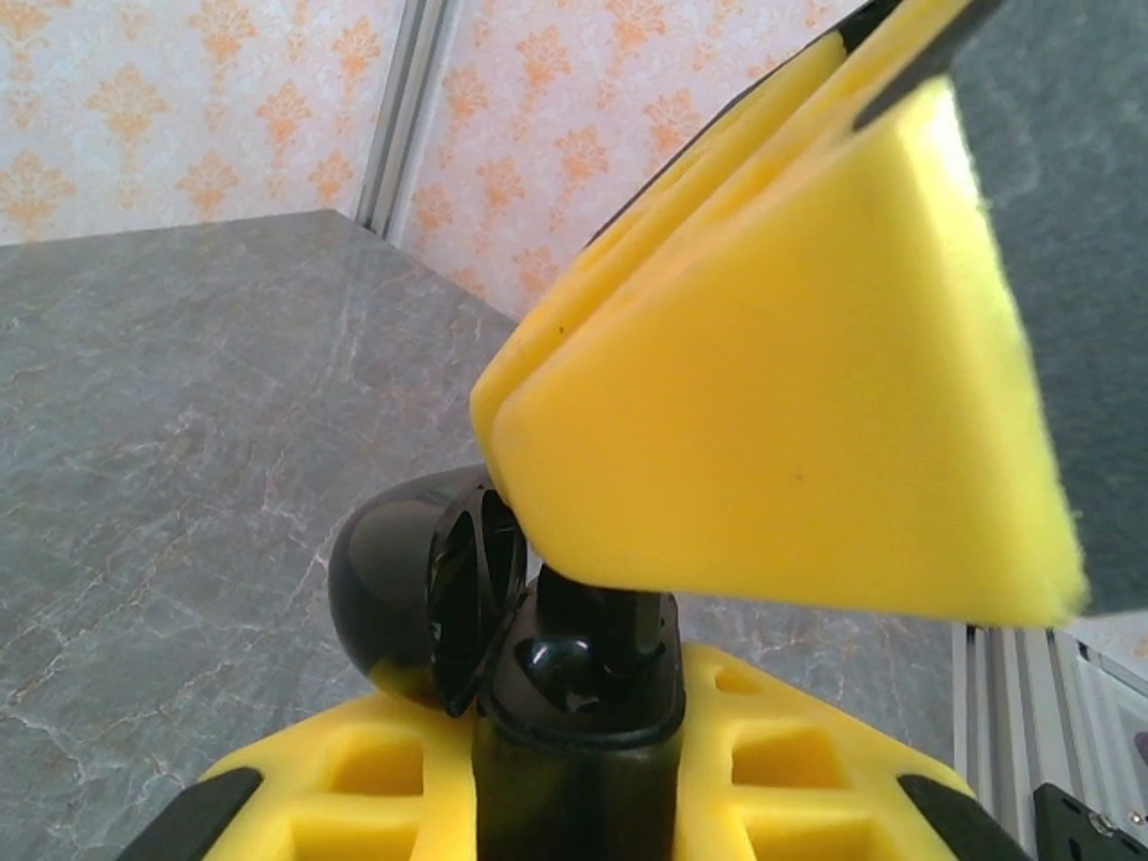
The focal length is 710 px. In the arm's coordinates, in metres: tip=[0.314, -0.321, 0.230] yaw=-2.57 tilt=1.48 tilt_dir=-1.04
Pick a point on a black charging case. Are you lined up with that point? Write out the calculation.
Black charging case: at (571, 718)
Where the gripper would land if it went straight down: (574, 693)
Offset right in the image ≈ -0.009 m
Offset up in the image ≈ -0.021 m
Image right, in the arm's axes = (cos(yaw), sin(yaw)) = (cos(-2.57), sin(-2.57)) = (-0.841, -0.541)
Image up, in the arm's axes = (-sin(yaw), cos(yaw)) = (0.541, -0.841)
Move = offset right · image right + offset up · image up = -0.009 · (-0.841, -0.541) + (-0.021) · (0.541, -0.841) = (-0.004, 0.023) m
New position = tip + move = (0.314, -0.321) + (-0.004, 0.023) = (0.310, -0.298) m
Distance to move = √((-0.004)² + 0.023²) = 0.023 m
Lined up (within 0.02 m)? 0.023 ≥ 0.02, so no
